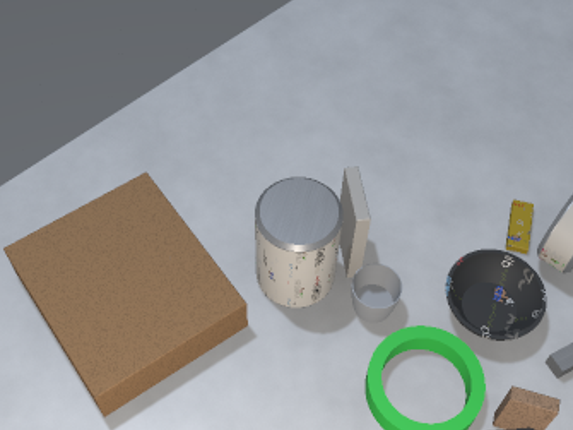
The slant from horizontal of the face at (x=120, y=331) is 0°.
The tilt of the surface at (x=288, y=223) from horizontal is 0°.
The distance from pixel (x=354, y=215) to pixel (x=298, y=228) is 5.3 centimetres.
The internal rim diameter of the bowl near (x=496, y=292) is 8.2 centimetres.
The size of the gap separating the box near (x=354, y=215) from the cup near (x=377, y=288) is 0.9 centimetres.
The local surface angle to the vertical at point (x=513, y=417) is 0°.
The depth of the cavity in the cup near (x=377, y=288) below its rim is 3.2 centimetres.
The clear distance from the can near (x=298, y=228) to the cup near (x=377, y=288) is 1.8 centimetres.
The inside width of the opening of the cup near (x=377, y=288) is 4.3 centimetres.
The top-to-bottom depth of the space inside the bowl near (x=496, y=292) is 2.7 centimetres.
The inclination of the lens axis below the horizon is 57°.
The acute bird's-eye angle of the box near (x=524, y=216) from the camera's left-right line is 75°.
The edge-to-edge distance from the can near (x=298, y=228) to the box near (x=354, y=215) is 1.0 centimetres.
